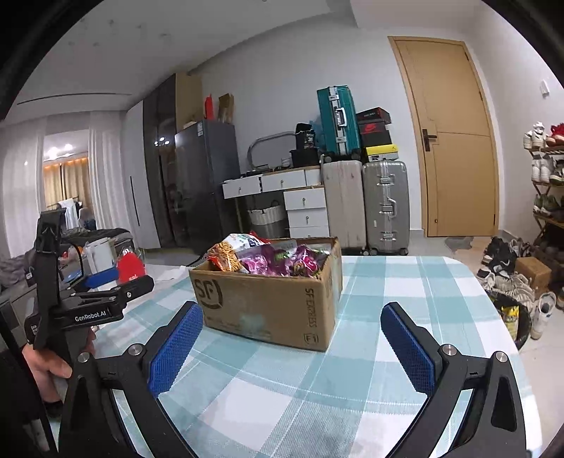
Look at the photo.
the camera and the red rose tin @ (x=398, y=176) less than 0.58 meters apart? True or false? I can't spot any red rose tin.
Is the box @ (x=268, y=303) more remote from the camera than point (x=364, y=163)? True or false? false
